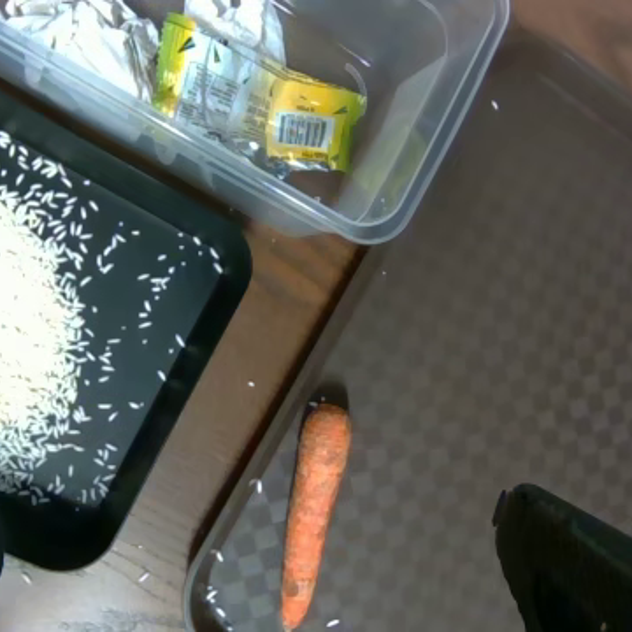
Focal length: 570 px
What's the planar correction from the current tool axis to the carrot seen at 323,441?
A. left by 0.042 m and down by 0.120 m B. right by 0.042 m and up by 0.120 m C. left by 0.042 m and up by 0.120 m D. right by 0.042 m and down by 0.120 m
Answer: D. right by 0.042 m and down by 0.120 m
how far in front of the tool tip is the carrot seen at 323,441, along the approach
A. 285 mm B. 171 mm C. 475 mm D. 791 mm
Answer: B. 171 mm
